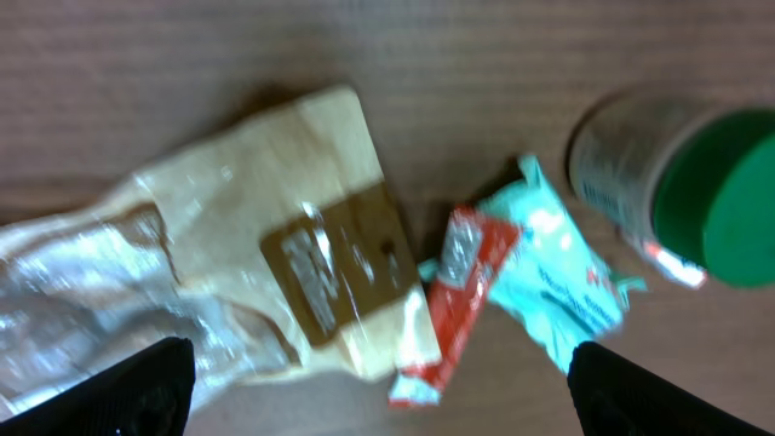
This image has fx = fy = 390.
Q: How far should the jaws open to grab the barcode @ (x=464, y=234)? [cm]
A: Approximately 1.6 cm
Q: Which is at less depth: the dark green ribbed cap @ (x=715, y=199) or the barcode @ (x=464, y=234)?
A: The dark green ribbed cap
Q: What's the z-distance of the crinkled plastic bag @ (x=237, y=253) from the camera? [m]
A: Approximately 0.175 m
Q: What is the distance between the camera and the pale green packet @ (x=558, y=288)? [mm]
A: Approximately 201 mm
